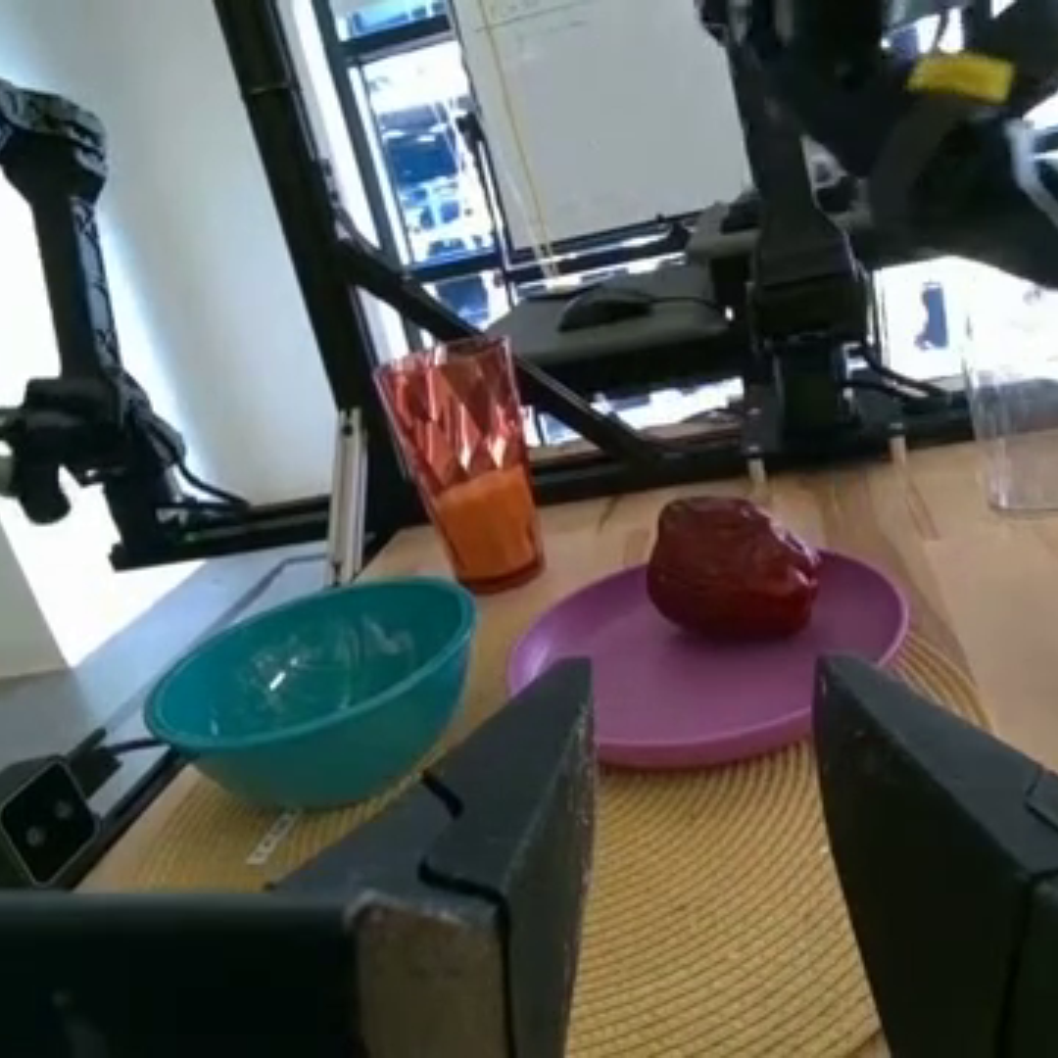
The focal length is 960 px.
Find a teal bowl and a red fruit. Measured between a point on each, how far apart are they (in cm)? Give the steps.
Teal bowl: at (289, 692), depth ≈ 48.8 cm
Red fruit: at (733, 574), depth ≈ 46.0 cm
Gap in the image plane ≈ 23.1 cm
Depth gap = 48.8 - 46.0 = 2.8 cm
Total distance = √(gap in the image plane² + depth gap²) = √(23.1² + 2.8²) = 23.3 cm
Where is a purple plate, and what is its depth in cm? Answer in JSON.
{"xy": [700, 703], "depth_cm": 44.6}
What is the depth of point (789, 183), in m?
0.68
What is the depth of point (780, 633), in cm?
47.2
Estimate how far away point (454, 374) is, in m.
0.59
